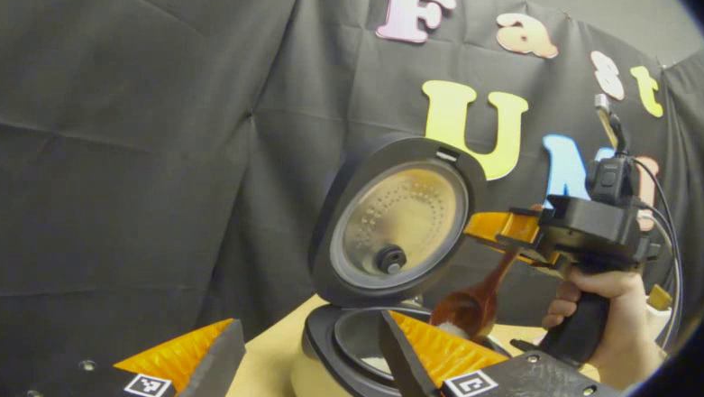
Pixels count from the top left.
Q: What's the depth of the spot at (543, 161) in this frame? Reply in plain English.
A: The depth is 79.2 centimetres.
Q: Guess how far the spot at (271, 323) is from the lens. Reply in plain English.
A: Somewhere near 87.1 centimetres.
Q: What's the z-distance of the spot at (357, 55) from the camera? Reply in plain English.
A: Its depth is about 90.5 centimetres.
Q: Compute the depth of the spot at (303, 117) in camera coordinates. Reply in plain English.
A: Depth: 86.8 centimetres.
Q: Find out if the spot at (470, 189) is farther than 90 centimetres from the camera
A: Nope.
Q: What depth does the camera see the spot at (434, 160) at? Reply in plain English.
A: Depth: 34.4 centimetres.
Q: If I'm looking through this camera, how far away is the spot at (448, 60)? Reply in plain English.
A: 87.8 centimetres, roughly.
